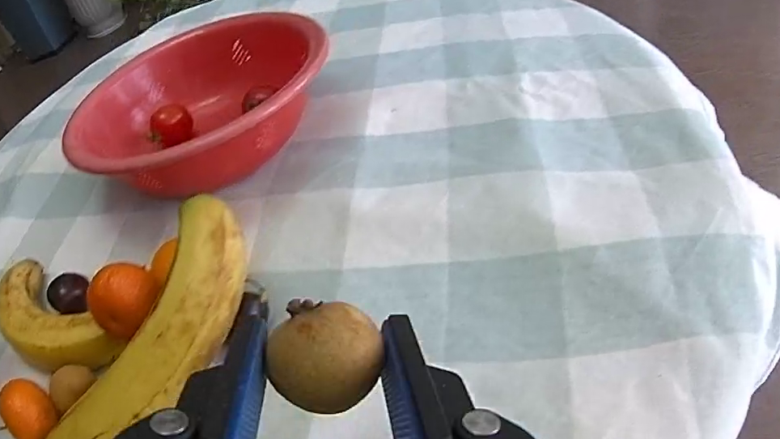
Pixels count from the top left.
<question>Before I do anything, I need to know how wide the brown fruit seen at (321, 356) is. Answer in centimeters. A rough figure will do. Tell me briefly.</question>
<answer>3 cm or so.</answer>
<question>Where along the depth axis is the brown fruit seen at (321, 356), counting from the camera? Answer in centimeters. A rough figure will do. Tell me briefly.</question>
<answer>Maybe 10 cm.</answer>
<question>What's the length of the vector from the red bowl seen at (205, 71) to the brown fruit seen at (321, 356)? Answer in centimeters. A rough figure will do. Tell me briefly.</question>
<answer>Approximately 34 cm.</answer>
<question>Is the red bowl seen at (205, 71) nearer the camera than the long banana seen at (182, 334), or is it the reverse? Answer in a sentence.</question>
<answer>I'd say the long banana.</answer>
